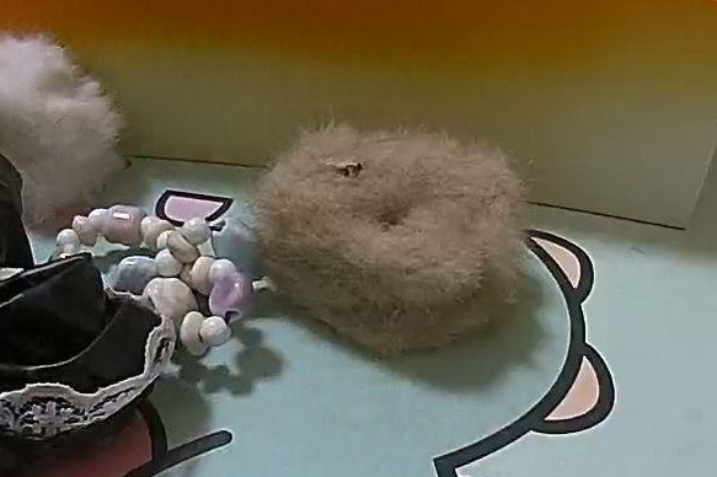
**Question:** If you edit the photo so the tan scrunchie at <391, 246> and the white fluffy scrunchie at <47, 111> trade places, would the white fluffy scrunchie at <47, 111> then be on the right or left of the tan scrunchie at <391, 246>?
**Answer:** right

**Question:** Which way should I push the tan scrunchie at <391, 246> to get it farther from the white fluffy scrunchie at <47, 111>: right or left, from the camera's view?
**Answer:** right

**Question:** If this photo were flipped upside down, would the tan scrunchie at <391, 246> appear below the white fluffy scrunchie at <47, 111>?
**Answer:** no

